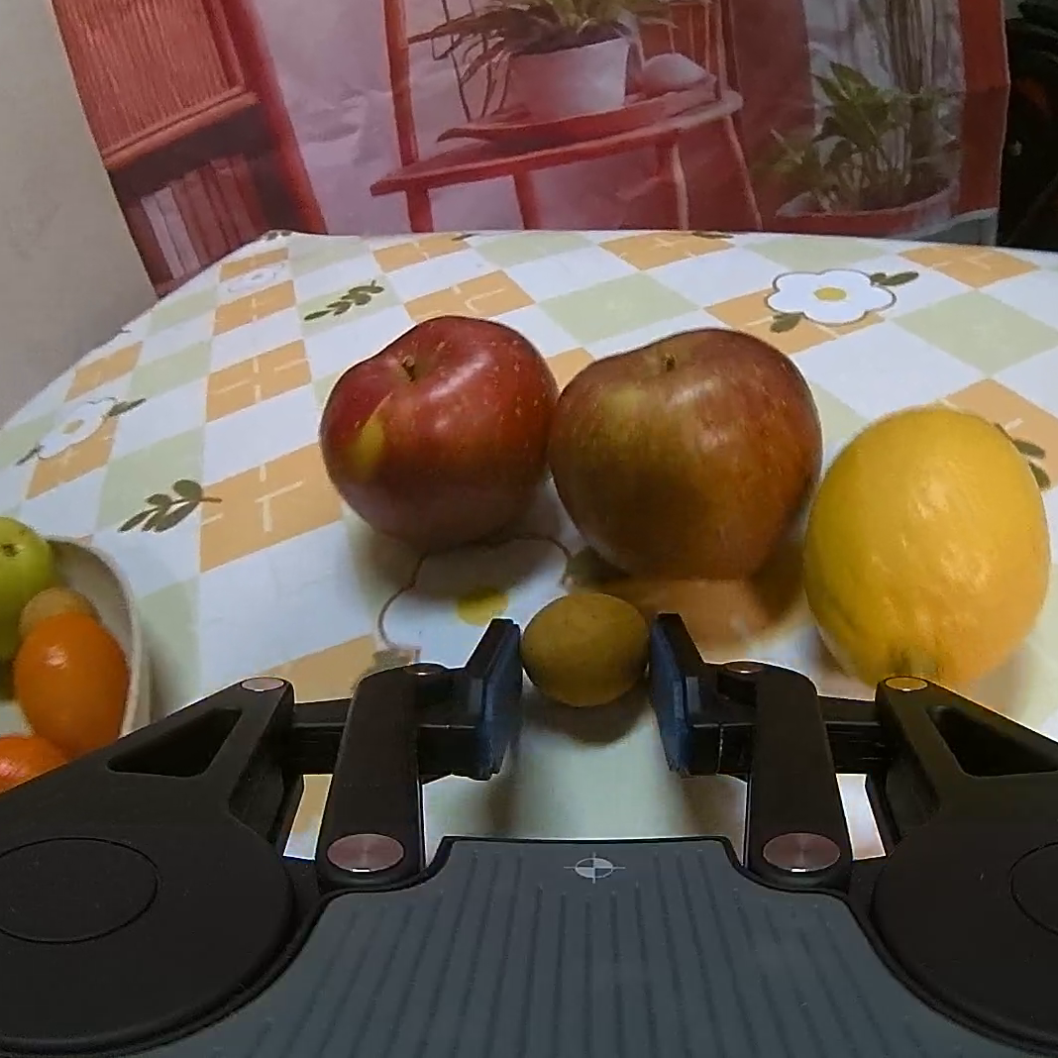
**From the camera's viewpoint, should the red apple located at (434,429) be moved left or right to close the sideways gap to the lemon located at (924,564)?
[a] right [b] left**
a

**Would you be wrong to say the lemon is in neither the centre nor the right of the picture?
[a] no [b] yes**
b

